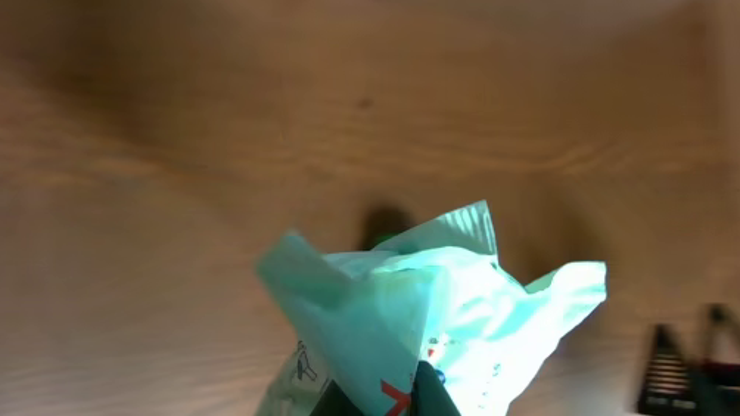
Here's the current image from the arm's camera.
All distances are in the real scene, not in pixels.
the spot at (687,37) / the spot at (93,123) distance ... 93.6 centimetres
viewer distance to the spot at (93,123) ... 37.3 centimetres
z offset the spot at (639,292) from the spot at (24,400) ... 34.6 centimetres
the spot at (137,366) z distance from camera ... 36.4 centimetres
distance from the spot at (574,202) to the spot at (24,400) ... 61.0 centimetres
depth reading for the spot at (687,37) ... 83.8 centimetres
